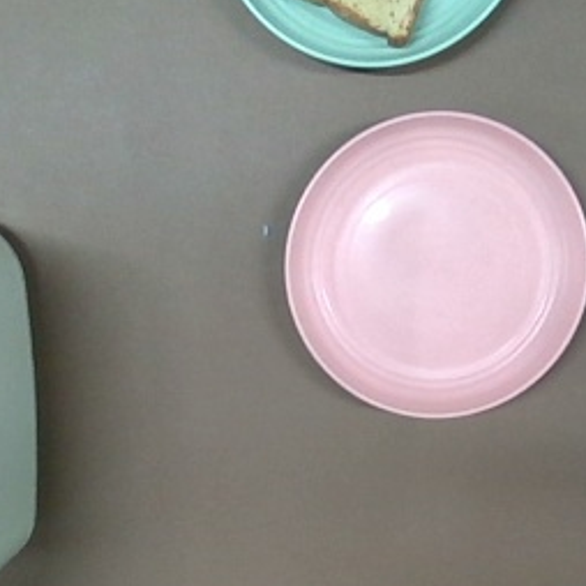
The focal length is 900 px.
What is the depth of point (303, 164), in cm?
59.9
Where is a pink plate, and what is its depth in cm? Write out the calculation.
Pixel: (439, 261)
Opposite edges: (438, 111), (438, 418)
Span in pixels = 418 − 111 = 307 px
Actual span ≈ 20.2 cm
Distance from the camera = focal length × actual span ÷ span in pixels = 900 × 20.2 ÷ 307 = 59.2 cm
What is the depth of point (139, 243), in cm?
61.6
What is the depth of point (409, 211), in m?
0.600
